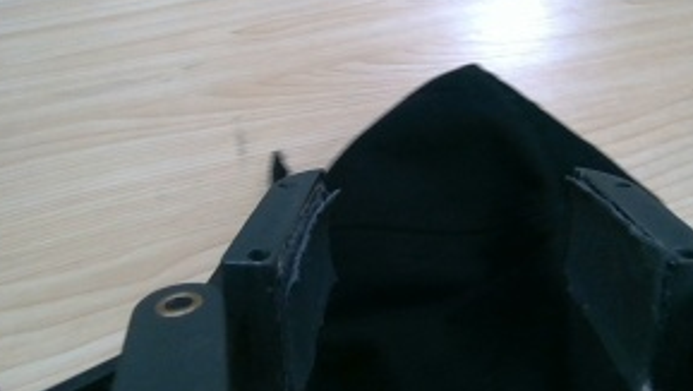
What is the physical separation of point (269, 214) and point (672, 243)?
6.2 cm

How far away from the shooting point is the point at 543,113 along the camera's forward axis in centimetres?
28.4

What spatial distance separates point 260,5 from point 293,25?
0.033 meters

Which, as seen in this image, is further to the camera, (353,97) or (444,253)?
(353,97)

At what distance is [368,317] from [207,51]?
20.8cm

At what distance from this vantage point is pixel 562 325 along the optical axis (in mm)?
208

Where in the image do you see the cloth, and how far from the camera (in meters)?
[452, 253], 0.230 meters

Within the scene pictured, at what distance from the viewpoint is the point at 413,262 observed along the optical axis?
9.01 inches

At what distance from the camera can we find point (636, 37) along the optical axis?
1.068 feet

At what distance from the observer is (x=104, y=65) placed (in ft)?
1.089

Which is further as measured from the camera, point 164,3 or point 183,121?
point 164,3

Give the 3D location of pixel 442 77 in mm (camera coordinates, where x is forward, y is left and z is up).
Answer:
(305, -58, 70)

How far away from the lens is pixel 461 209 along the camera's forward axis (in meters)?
0.242

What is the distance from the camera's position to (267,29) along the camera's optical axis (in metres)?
0.346

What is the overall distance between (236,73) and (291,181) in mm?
235

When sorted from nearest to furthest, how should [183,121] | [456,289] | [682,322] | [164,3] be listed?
1. [682,322]
2. [456,289]
3. [183,121]
4. [164,3]

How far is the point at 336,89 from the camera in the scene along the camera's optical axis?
0.309m

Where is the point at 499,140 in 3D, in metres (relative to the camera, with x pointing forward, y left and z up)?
(0.257, -0.078, 0.028)
